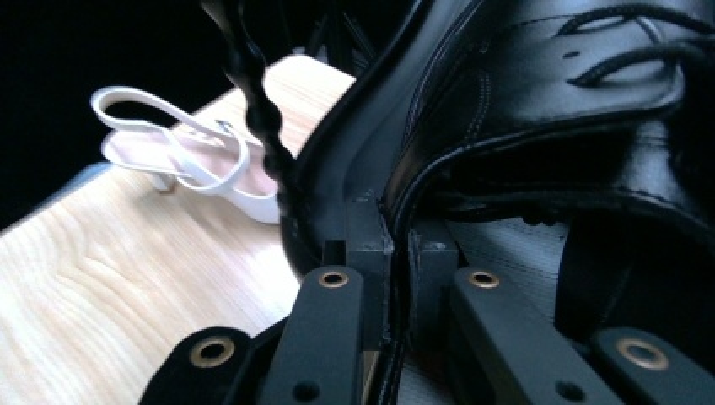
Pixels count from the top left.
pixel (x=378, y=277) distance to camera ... 8.1cm
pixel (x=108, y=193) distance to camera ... 38.2cm
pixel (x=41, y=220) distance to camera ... 36.5cm
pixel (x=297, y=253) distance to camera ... 20.1cm
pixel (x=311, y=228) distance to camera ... 20.9cm
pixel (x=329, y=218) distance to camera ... 21.4cm
